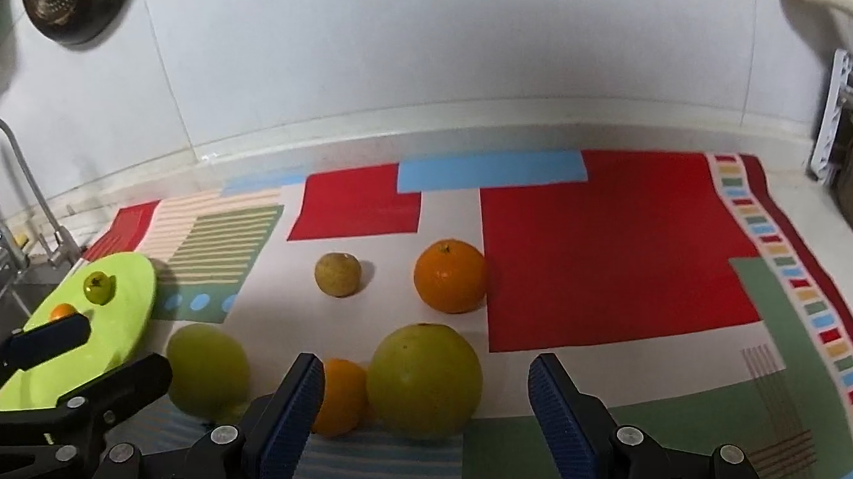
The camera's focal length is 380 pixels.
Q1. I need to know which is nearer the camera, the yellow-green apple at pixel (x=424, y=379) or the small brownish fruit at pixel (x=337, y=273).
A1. yellow-green apple

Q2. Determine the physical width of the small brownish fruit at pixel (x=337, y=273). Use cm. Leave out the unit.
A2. 2.9

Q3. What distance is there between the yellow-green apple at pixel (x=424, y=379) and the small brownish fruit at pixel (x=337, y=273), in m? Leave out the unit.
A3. 0.108

